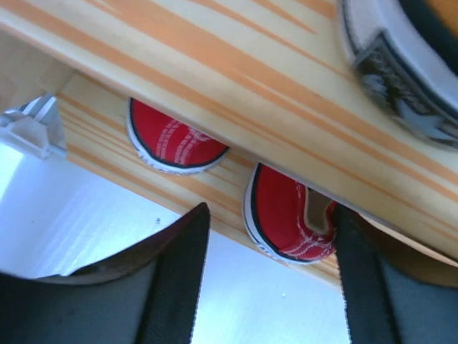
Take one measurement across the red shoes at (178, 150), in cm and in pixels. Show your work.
Real size ≈ 5.0 cm
Edges: (127, 124), (211, 167)
Apparent size = sqrt((211 - 127)^2 + (167 - 124)^2) = 94 px
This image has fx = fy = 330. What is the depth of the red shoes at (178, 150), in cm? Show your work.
Depth = focal length * real size / apparent size = 330 * 5.0 / 94 = 17.6 cm
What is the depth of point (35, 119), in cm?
18.1
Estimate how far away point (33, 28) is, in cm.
6.4
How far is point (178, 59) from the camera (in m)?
0.070
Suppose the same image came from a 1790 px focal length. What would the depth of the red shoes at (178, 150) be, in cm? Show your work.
Depth = focal length * real size / apparent size = 1790 * 5.0 / 94 = 95.2 cm
